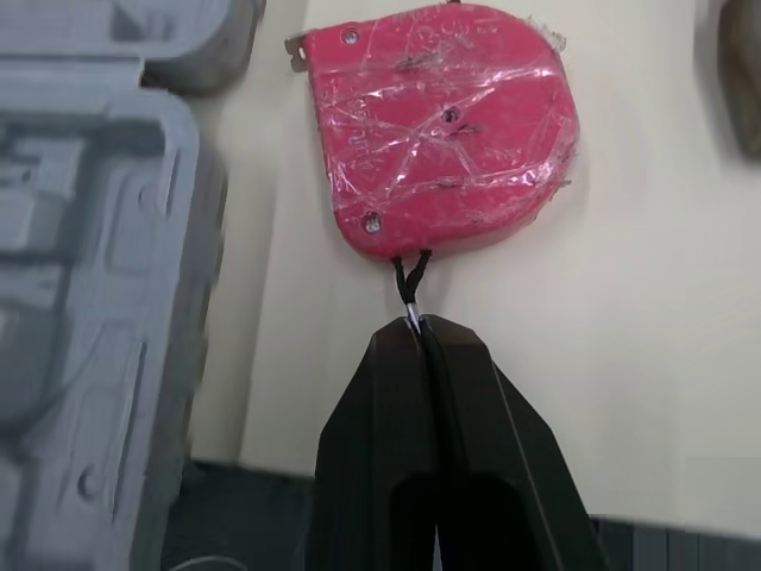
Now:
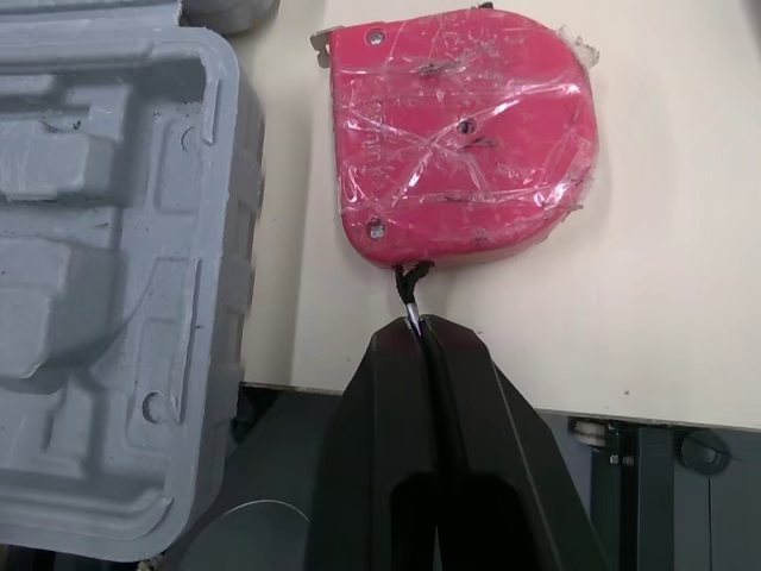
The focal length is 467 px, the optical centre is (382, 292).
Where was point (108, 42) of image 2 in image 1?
[64, 97]
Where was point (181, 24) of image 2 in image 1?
[143, 84]
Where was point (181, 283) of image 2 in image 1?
[128, 350]
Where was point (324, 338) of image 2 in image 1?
[275, 414]
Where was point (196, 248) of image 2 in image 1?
[143, 325]
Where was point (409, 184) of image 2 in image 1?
moved
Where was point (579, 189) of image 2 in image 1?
moved
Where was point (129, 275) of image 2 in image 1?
[72, 338]
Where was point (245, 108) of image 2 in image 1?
[205, 176]
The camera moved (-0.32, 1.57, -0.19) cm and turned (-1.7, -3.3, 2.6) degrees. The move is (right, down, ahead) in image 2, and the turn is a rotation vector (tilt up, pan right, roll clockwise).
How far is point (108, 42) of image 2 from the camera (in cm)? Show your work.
In image 1: (64, 97)
Lens distortion: small
Corrected for the turn = (64, 97) rotated by (1.7, 3.3, -2.6) degrees = (90, 102)
Shift in y = 102 - 42 = 60 px
Pixels from centre = 102 - 292 = -190 px
Depth = (focal length × move down - pixels from centre × move ahead) / shift = (467 × 1.57 - (-190) × (-0.19)) / 60 = (733.19 - 36.1) / 60 = 697.09 / 60 = 11.6 cm
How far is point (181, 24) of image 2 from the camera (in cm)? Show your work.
In image 1: (143, 84)
Lens distortion: small
Corrected for the turn = (143, 84) rotated by (1.7, 3.3, -2.6) degrees = (164, 84)
Shift in y = 84 - 24 = 60 px
Pixels from centre = 84 - 292 = -208 px
Depth = (focal length × move down - pixels from centre × move ahead) / shift = (467 × 1.57 - (-208) × (-0.19)) / 60 = (733.19 - 39.52) / 60 = 693.67 / 60 = 11.6 cm
